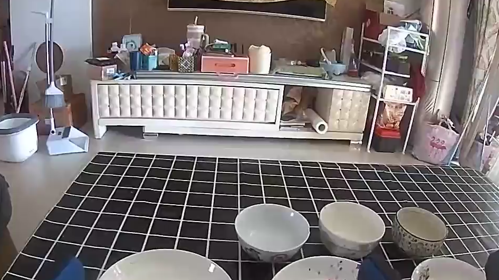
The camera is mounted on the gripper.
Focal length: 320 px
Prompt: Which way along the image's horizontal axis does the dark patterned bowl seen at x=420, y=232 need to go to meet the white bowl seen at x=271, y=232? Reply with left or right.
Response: left

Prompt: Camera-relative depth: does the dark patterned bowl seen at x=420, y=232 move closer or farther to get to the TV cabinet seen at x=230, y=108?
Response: farther

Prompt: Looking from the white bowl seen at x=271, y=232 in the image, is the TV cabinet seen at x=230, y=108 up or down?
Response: up

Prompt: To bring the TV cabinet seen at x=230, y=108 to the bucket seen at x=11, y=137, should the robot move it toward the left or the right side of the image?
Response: left

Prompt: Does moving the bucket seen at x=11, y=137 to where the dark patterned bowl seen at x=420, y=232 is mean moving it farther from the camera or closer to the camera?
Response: closer

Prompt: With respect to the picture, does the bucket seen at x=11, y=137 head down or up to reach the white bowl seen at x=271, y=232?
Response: down

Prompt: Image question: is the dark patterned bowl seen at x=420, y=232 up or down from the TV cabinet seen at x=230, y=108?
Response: down

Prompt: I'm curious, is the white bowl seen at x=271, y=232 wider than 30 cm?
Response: no

